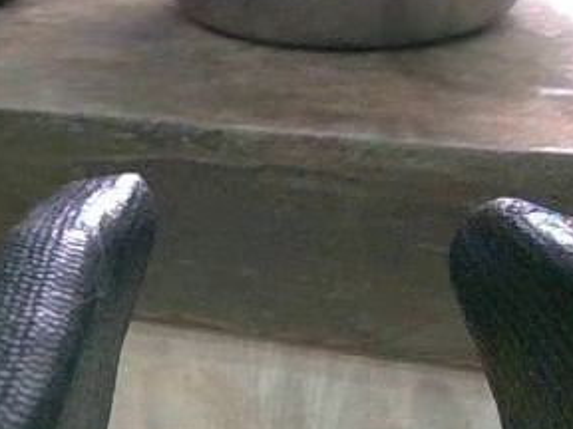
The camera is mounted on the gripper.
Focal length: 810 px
Pixel (x=482, y=304) and pixel (x=532, y=265): distance in centimeters?
=> 1.3
Is pixel (x=158, y=368) in excess of 10 centimeters from the lens?
=> Yes.
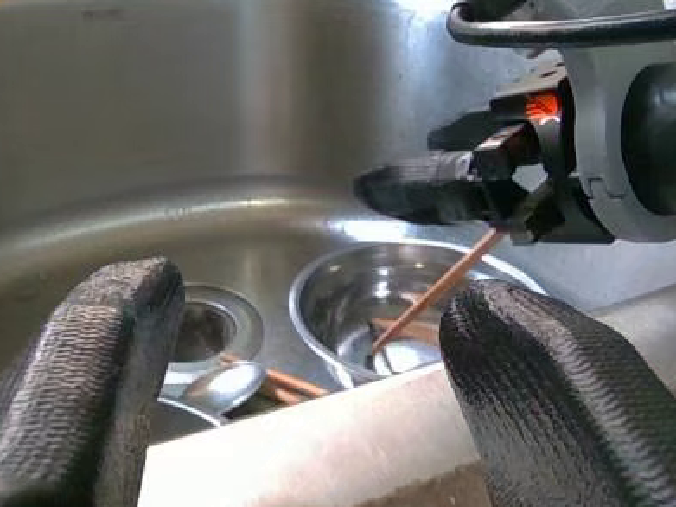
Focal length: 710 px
Pixel (x=650, y=464) and pixel (x=42, y=462): distance in centimeters?
=> 5.2
Is pixel (x=154, y=71) in excess of 20 centimeters from the lens?
=> Yes.
